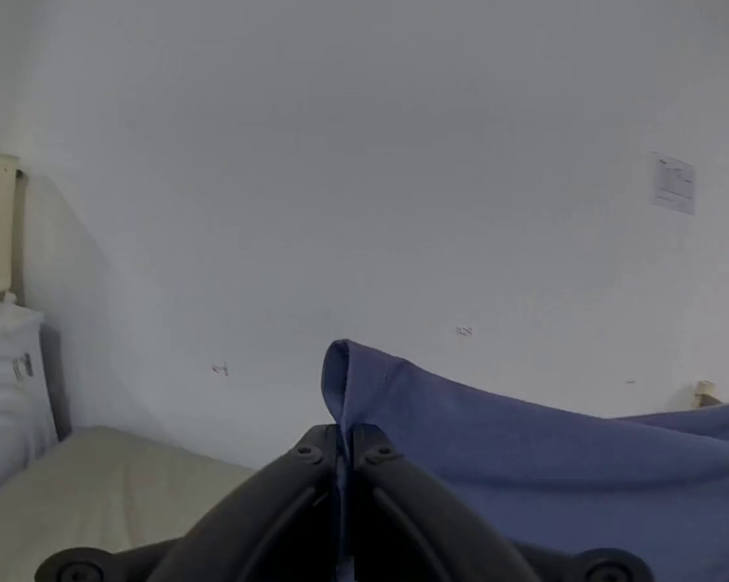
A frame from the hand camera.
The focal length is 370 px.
point 139,433 ↔ point 94,444 distance (inches): 7.8
depth of point 139,433 (inches): 40.4
distance camera to point 520,345 (inches): 37.7
point 612,67 distance from lens (inches): 32.0
